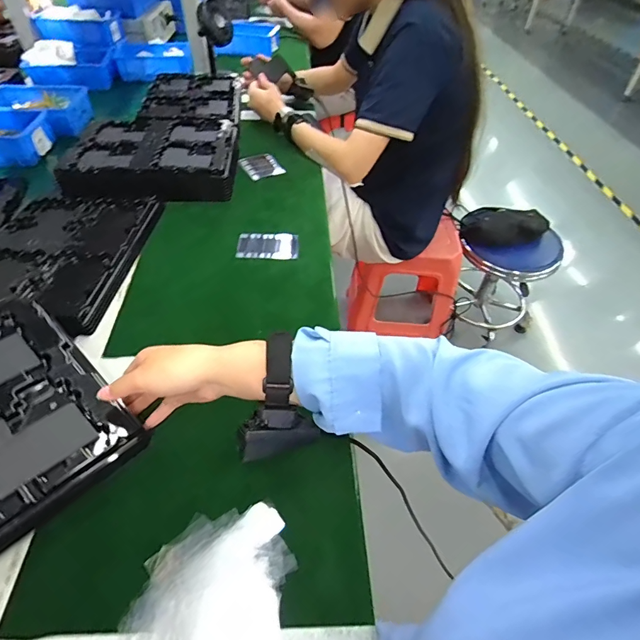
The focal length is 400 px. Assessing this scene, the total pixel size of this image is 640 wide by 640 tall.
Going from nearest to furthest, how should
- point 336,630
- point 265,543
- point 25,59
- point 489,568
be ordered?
point 489,568
point 336,630
point 265,543
point 25,59

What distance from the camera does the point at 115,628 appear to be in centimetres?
32.2

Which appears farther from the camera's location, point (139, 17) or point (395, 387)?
point (139, 17)

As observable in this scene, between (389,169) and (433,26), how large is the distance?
26.6cm

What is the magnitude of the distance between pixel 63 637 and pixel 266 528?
17.2cm

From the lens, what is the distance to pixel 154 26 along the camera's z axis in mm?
1259

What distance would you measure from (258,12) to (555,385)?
6.091 feet

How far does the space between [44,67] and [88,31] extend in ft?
0.513

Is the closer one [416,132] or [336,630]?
[336,630]

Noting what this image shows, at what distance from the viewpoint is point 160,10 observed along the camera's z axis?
4.307 feet

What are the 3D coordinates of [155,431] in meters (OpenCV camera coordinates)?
(-0.175, 0.119, 0.430)

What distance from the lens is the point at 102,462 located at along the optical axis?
38.4 centimetres

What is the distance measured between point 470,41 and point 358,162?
29.3 centimetres

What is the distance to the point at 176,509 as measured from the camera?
386mm

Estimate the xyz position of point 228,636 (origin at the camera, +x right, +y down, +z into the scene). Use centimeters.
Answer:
(-7.3, 25.2, 32.1)

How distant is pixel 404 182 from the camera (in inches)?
36.60

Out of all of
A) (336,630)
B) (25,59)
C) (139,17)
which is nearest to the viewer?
(336,630)

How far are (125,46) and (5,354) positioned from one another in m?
1.177

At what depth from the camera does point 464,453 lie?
0.309 meters

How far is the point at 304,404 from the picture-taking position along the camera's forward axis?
369mm

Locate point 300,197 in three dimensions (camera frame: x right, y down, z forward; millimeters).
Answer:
(-36, -220, 724)

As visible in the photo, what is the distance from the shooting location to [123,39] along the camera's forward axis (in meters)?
1.166

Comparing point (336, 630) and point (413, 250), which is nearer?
point (336, 630)
